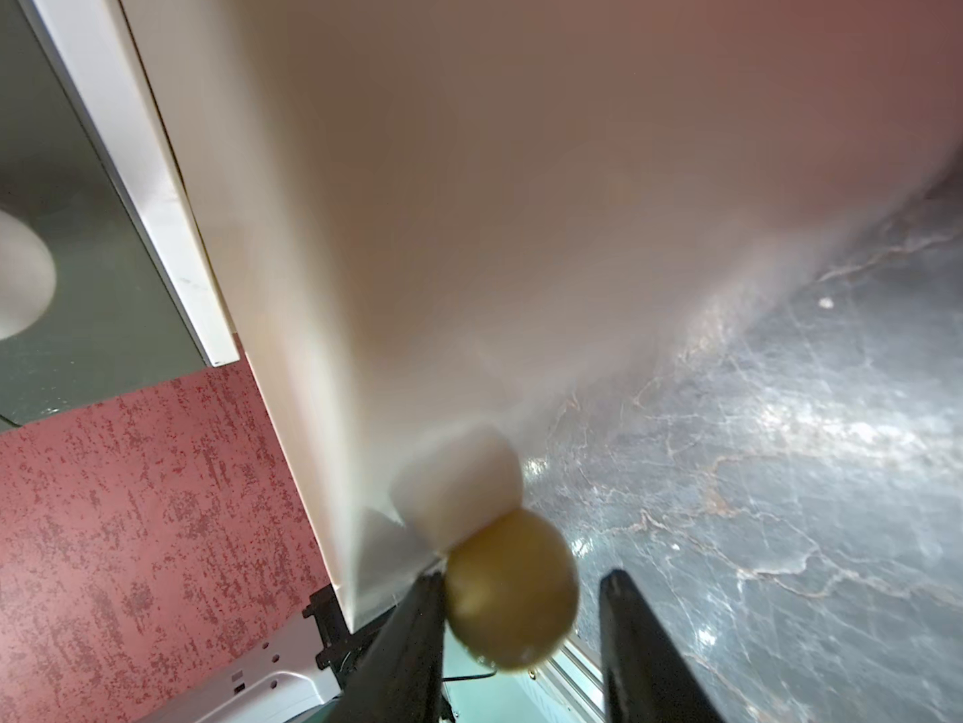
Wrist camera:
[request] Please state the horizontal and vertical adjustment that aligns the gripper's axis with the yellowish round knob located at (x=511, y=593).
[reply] 0.1 cm to the left; 0.9 cm up
